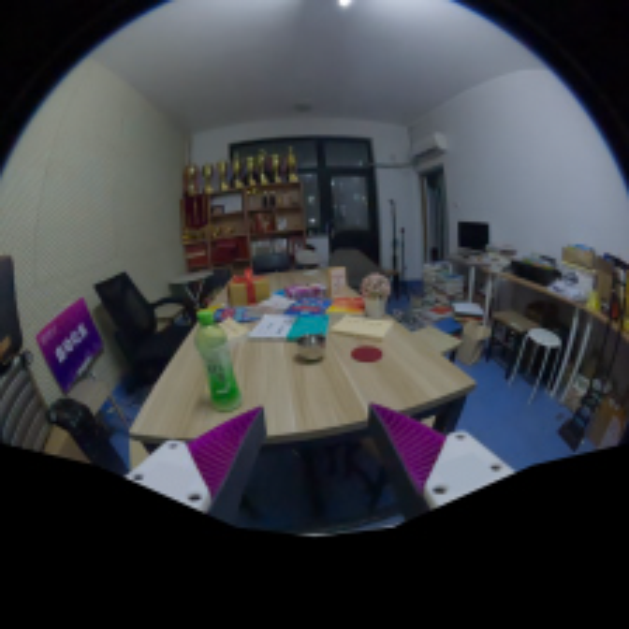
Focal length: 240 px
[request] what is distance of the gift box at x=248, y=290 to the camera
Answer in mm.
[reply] 1108 mm
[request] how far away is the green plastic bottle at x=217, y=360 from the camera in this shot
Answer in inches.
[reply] 17.7 in
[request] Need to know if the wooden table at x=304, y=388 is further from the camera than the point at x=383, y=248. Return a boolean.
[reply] False
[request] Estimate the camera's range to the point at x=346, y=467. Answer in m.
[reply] 0.970 m
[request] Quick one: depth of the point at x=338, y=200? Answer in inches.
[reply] 136.2 in
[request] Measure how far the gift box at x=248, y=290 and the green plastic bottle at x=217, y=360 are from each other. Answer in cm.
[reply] 69.8 cm
